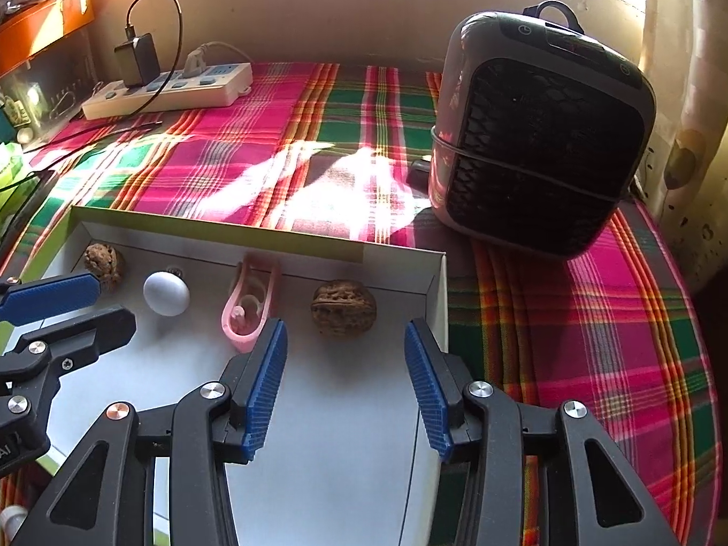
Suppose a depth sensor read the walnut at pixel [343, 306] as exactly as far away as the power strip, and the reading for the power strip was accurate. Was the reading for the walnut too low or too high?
too high
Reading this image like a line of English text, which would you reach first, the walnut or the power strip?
the power strip
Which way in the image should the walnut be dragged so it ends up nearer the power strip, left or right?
left
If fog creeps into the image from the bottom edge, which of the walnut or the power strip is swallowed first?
the walnut
